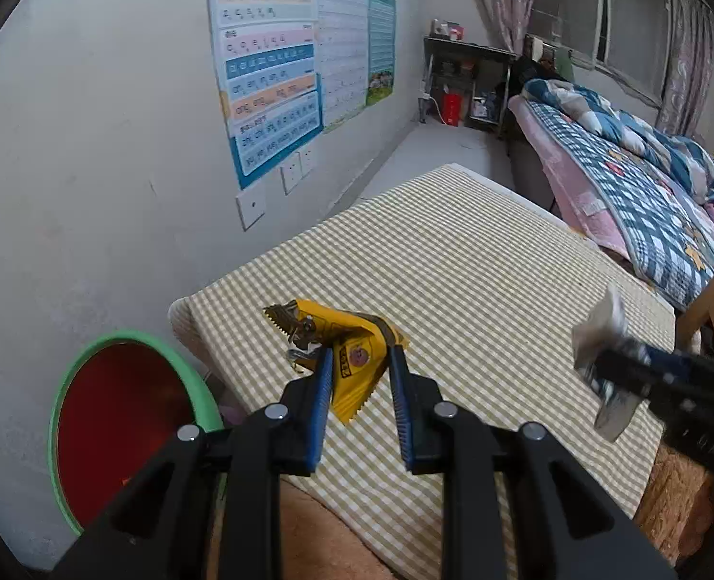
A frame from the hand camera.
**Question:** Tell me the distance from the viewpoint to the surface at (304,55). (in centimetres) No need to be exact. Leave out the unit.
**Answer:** 57

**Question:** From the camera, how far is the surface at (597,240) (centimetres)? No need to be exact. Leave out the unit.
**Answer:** 38

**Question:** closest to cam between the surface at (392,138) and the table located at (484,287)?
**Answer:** table located at (484,287)

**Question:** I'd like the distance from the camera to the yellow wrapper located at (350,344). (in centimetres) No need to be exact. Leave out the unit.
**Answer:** 11

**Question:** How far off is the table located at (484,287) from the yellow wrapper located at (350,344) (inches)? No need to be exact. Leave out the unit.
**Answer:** 10

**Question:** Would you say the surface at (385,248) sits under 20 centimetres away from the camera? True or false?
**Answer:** false

